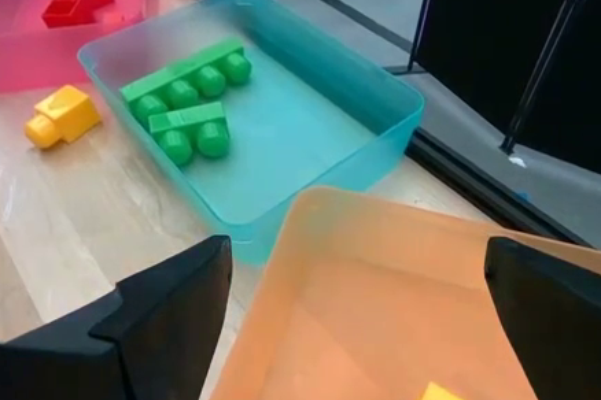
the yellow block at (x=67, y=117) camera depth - 39 centimetres.
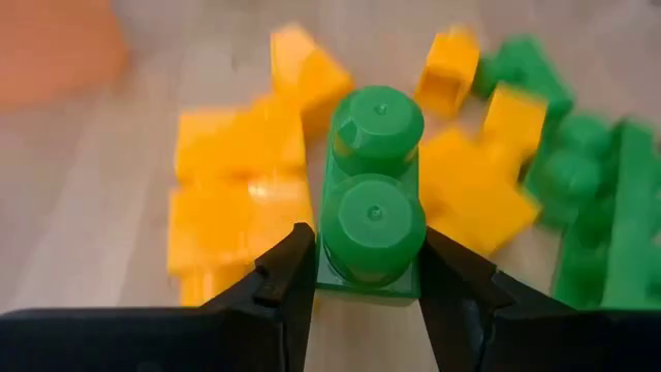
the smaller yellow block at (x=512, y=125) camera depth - 18 centimetres.
